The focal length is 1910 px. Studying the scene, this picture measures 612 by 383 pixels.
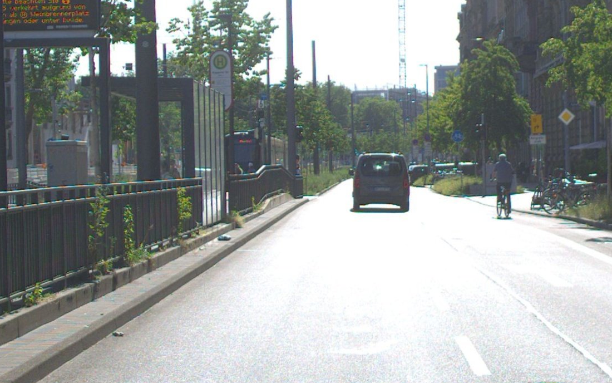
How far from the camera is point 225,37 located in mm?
45916

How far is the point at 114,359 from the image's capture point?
1456 cm

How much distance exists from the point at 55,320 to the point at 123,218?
5.00m

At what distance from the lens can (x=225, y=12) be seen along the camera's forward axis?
45448mm

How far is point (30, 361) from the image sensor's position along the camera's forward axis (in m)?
13.5

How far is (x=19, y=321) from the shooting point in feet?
48.0

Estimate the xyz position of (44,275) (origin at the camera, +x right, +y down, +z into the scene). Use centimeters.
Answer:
(-221, 70, 1620)

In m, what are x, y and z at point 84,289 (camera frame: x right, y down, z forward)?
(-2.10, 0.92, 18.14)

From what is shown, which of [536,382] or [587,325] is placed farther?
[587,325]

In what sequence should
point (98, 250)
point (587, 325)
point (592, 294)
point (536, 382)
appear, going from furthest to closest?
point (592, 294)
point (98, 250)
point (587, 325)
point (536, 382)

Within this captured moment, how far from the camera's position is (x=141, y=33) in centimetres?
2521

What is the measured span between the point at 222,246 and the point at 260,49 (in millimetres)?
16216

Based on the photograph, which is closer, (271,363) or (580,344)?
(271,363)

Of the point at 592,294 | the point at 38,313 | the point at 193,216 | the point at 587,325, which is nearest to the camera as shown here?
the point at 38,313

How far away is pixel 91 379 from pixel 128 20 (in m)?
13.0

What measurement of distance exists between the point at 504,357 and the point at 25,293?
385cm

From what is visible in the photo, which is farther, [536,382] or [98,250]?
[98,250]

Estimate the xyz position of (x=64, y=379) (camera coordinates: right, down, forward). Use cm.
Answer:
(-167, 129, 1324)

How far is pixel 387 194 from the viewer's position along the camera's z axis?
5928 centimetres

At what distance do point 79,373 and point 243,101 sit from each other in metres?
29.4

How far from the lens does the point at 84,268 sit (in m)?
18.3

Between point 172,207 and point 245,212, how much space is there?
14.3 m

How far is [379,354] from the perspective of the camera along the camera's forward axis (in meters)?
15.1
